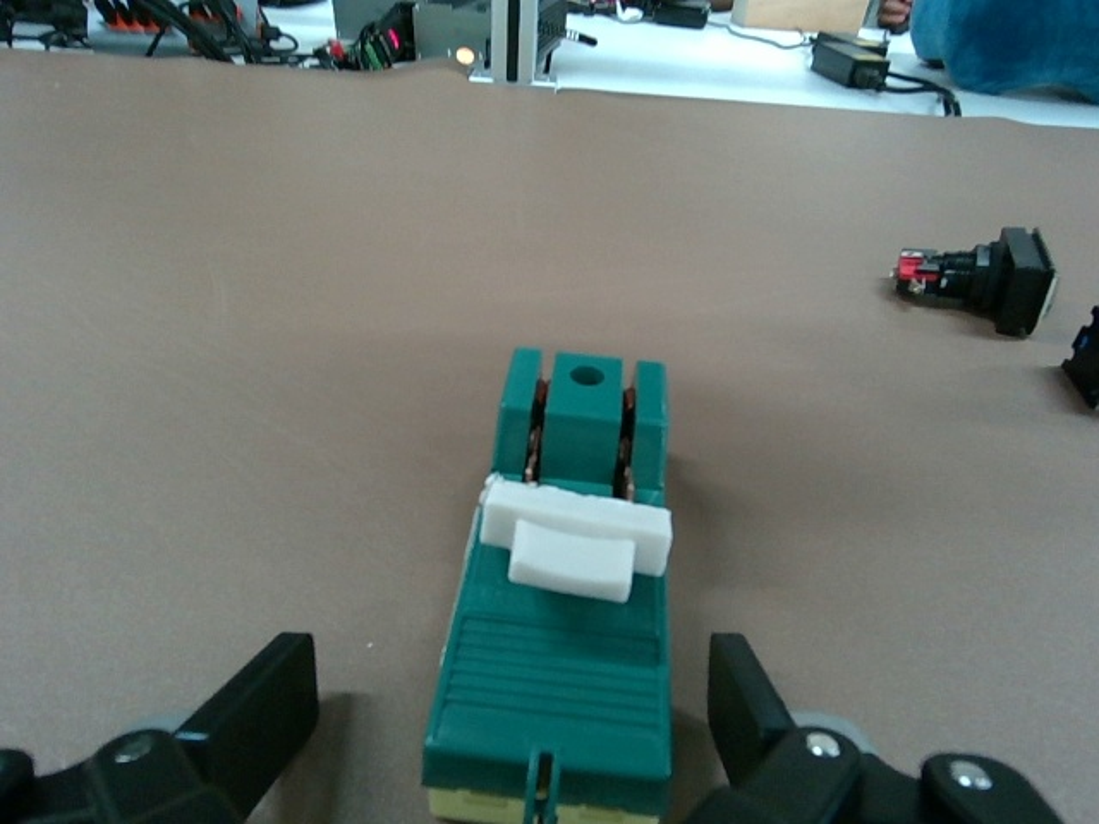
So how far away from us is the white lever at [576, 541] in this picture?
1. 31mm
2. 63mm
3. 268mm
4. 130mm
4. 130mm
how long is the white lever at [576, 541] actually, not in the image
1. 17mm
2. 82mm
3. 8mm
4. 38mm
4. 38mm
